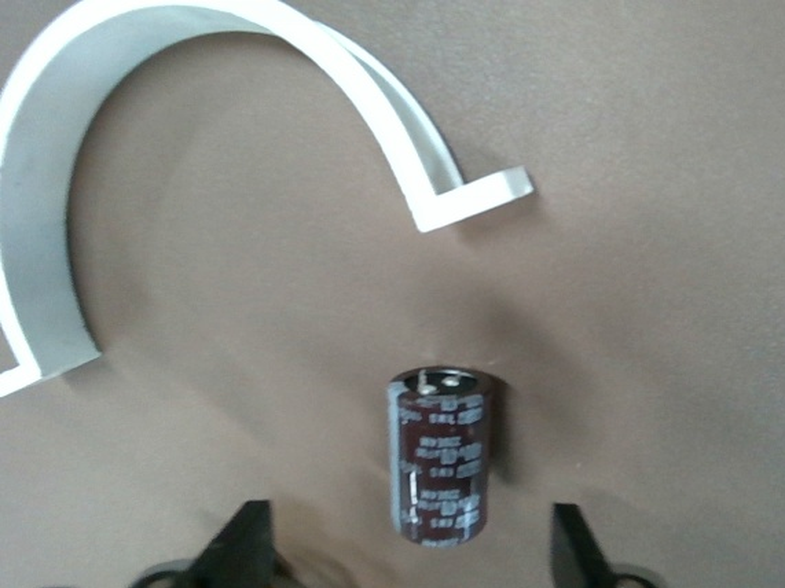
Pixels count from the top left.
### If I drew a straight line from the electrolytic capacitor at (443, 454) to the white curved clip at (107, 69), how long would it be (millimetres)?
156 millimetres

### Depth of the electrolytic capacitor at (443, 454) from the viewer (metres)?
0.147 metres

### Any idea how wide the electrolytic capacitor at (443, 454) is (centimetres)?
2.9 centimetres

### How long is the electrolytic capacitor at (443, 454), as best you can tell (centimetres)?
5.3 centimetres

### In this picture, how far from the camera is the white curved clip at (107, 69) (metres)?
0.164 metres

